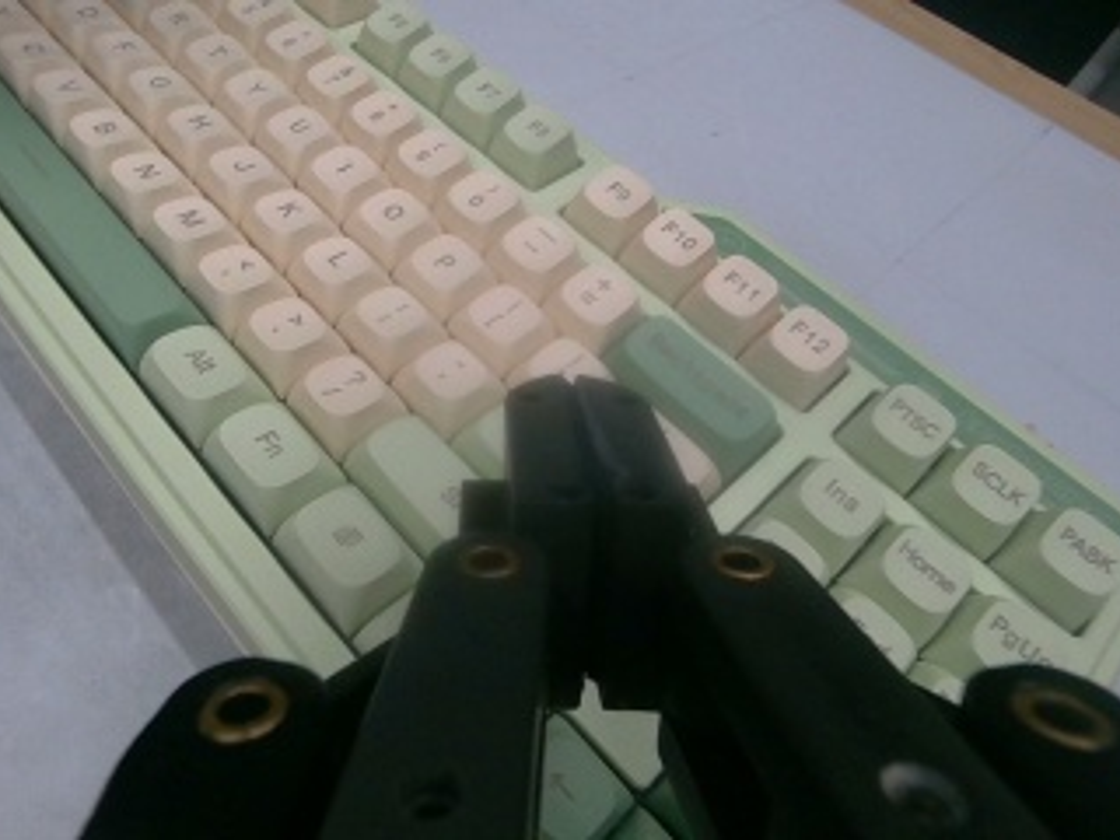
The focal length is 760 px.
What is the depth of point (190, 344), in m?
0.148
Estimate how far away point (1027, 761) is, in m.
0.055
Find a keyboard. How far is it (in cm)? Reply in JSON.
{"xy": [292, 236], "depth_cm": 16.7}
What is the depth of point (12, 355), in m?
0.173
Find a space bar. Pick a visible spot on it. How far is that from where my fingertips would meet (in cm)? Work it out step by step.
Where the fingertips would meet: at (565, 478), depth ≈ 11.2 cm
Space bar: at (124, 288), depth ≈ 15.3 cm
Forward = object depth - fingertip depth = 15.3 - 11.2 = 4.1 cm
Right of the fingertips ≈ -8.6 cm
Down from the fingertips ≈ -3.5 cm
Total distance = √(forward² + right² + down²) = √(4.1² + (-8.6)² + (-3.5)²) = 10.1 cm
